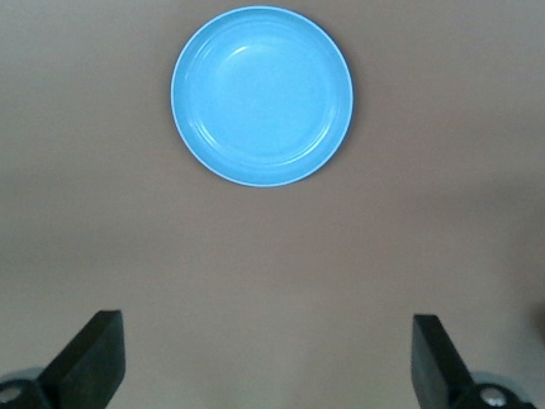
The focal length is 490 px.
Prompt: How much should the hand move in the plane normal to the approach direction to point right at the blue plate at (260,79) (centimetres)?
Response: left: 3.5 cm, then up: 9.1 cm

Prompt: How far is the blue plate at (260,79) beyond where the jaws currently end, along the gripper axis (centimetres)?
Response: 39.9 cm

